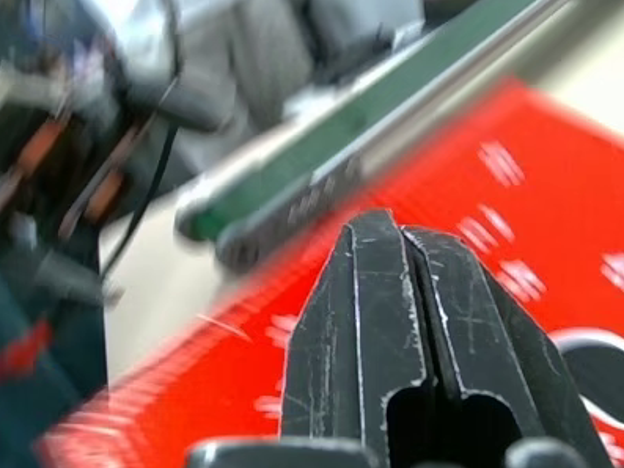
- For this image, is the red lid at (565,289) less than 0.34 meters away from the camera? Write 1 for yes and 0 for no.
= 1
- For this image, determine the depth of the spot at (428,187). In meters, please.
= 0.186
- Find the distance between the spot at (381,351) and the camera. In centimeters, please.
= 6.4
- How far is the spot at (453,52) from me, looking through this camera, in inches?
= 20.9
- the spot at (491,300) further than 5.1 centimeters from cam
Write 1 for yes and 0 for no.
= 1
